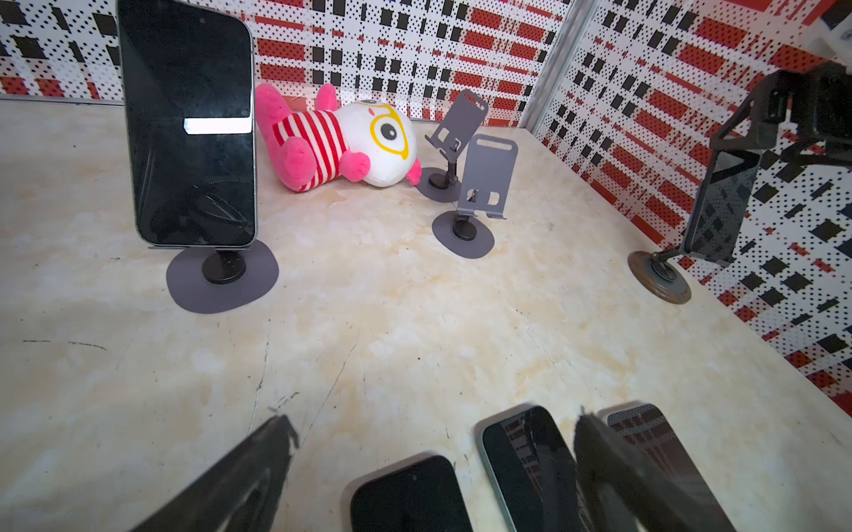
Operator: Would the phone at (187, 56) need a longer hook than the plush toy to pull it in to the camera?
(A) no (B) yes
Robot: A
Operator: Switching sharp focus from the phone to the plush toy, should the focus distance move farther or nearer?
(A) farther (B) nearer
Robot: A
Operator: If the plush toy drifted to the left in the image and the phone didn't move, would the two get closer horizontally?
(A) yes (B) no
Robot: A
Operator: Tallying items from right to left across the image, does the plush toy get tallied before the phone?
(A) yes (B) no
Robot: A
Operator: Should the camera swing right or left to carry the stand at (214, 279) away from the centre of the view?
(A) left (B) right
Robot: B
